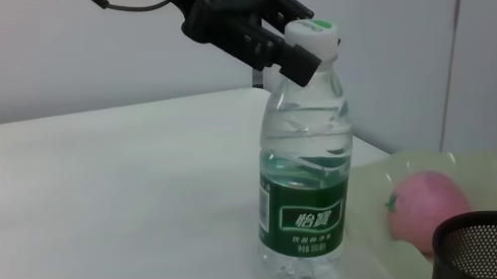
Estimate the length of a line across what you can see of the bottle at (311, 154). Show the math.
Real span ≈ 5.8 cm
Endpoints: (260, 153), (350, 155)
Span in pixels = √((350 - 260)² + (155 - 153)²) = 90 px
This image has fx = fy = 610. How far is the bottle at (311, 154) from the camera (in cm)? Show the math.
Distance = focal length · real span / span in pixels = 610 · 5.8 / 90 = 39.3 cm
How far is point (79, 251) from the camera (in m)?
0.517
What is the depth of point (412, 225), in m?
0.484
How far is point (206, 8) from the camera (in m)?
0.371
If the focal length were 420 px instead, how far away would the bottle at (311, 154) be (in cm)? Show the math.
Distance = focal length · real span / span in pixels = 420 · 5.8 / 90 = 27.1 cm
